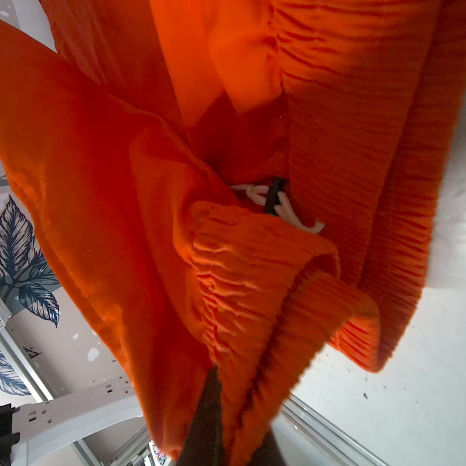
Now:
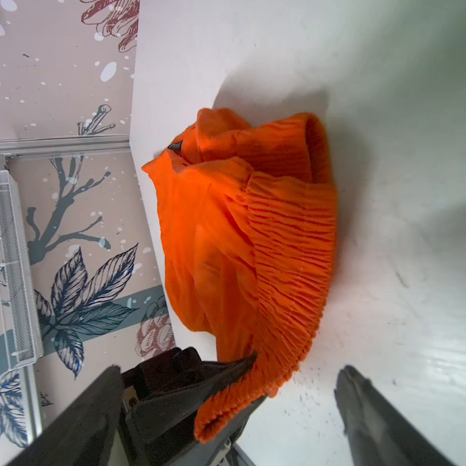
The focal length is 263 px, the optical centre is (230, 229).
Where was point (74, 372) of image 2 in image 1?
[53, 321]
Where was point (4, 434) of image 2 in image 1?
[1, 391]
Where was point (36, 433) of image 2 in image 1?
[33, 382]
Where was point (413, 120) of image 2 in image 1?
out of view
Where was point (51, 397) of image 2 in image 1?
[37, 348]
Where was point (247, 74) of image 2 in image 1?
out of view
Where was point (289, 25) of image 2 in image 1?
out of view
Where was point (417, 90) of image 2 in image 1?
out of view
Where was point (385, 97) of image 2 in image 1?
out of view
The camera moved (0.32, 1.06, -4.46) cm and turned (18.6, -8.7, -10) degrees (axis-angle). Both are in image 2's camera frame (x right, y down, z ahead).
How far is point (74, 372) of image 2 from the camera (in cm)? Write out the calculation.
In image 1: (53, 321)
Lens distortion: small, but non-square pixels can throw off triangulation
Depth by eye ≈ 71.2 cm
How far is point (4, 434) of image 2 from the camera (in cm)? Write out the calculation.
In image 1: (1, 391)
Lens distortion: small, but non-square pixels can throw off triangulation
Depth by eye ≈ 63.5 cm
